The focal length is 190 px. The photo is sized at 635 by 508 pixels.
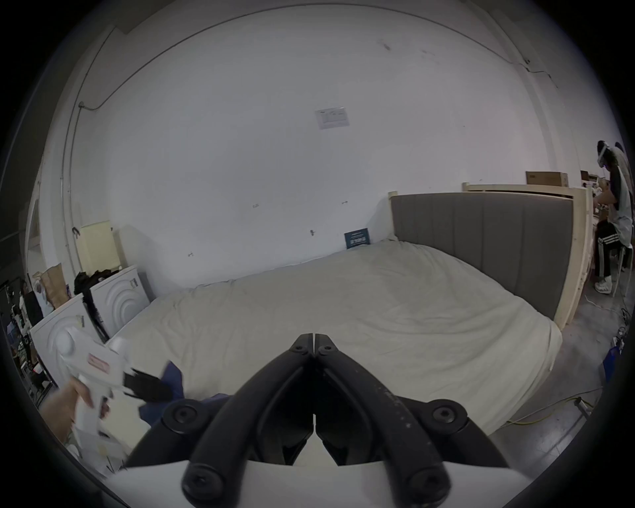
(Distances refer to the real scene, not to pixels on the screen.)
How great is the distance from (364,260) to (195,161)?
139.2 centimetres

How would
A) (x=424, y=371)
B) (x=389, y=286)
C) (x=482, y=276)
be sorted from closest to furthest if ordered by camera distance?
(x=424, y=371) < (x=482, y=276) < (x=389, y=286)

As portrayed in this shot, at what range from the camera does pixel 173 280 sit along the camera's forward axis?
4.309 ft

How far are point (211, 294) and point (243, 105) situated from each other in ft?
4.446

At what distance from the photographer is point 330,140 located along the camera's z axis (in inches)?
45.69

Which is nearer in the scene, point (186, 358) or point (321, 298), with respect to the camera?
point (186, 358)

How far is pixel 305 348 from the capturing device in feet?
0.296

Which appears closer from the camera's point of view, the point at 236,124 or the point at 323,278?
the point at 323,278

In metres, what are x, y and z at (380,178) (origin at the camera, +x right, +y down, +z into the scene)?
(0.456, -0.557, 1.252)

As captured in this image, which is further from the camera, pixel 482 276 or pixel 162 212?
pixel 162 212

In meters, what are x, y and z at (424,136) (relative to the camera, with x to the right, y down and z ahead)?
(0.878, -0.974, 1.176)

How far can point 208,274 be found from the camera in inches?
52.13

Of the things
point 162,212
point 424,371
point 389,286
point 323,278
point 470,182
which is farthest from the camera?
point 470,182

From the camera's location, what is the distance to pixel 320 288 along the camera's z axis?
817mm

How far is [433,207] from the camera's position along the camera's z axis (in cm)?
72.7

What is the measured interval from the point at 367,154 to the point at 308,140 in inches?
17.19

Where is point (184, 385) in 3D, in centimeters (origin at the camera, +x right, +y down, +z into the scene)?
(-38.1, 37.5, 35.8)

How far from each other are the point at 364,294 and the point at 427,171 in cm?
122.9

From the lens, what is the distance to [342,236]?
133.7 centimetres

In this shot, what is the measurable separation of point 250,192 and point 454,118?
1935 mm

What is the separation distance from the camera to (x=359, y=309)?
0.589 metres

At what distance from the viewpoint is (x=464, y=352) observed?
298mm

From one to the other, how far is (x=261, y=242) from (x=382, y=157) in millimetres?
1082
